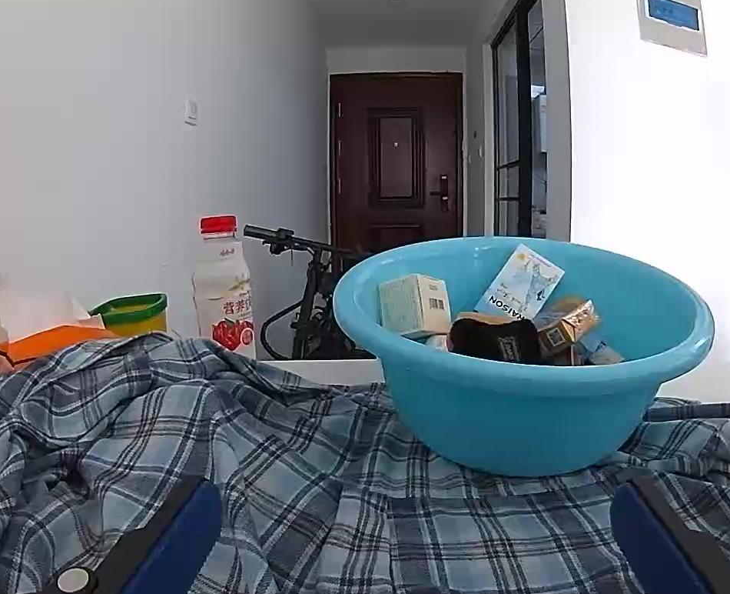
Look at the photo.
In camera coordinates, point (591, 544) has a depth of 0.8 ft.
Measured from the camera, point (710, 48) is 4.4 ft away.
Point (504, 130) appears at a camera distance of 9.5 ft.
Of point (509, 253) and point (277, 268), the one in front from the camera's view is point (509, 253).
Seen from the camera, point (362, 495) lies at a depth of 0.9 ft.
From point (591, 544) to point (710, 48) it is 6.8 ft.
